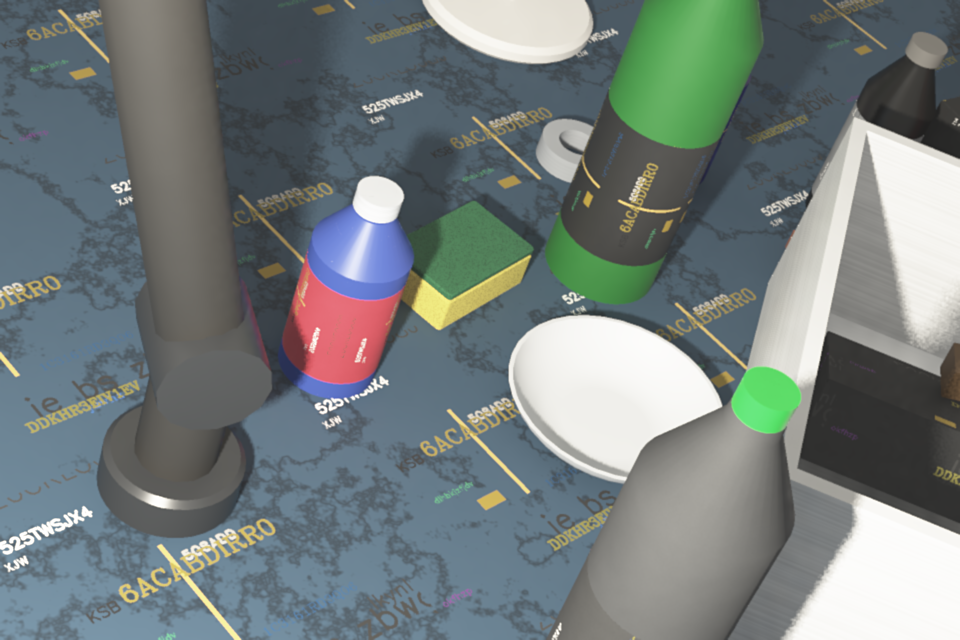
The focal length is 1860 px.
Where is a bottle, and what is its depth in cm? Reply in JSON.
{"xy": [348, 294], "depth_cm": 119.8}
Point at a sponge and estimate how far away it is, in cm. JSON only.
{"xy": [462, 264], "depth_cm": 134.5}
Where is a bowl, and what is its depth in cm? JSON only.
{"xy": [604, 390], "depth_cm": 133.9}
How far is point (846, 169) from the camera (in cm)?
132.7
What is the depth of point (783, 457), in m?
0.930
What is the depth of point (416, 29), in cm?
161.1
